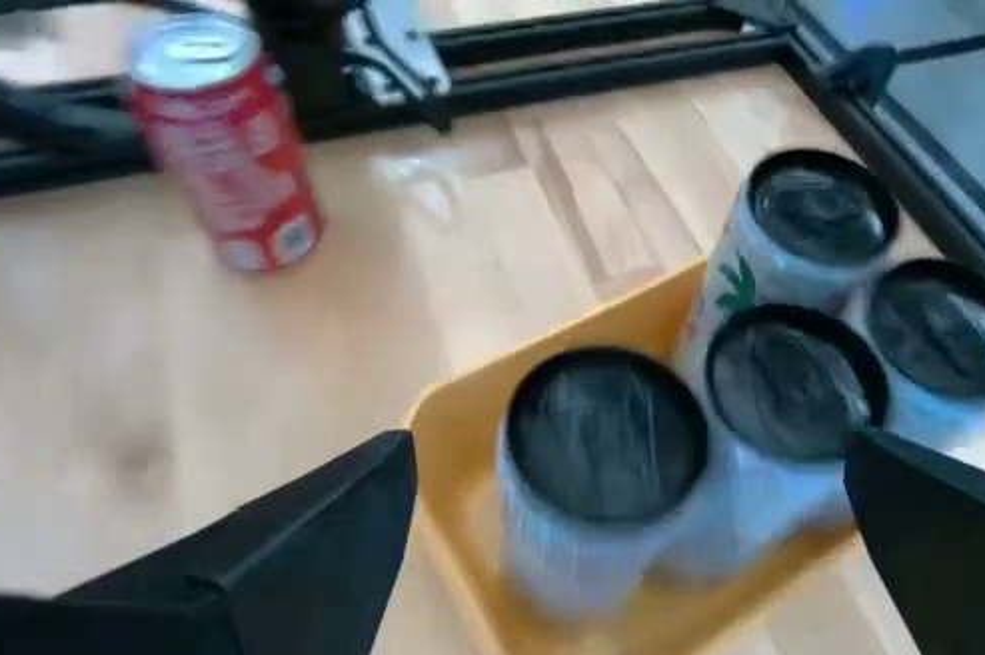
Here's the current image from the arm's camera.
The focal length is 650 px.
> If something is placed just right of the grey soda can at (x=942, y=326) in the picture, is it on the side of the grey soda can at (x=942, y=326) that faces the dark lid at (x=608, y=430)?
No
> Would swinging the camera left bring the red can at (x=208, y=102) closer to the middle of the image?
Yes
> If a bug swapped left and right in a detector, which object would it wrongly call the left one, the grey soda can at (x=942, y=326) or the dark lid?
The grey soda can
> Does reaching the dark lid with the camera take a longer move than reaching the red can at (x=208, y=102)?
No
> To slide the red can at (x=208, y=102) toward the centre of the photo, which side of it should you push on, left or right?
Left
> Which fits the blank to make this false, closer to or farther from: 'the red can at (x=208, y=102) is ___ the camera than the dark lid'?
Closer to
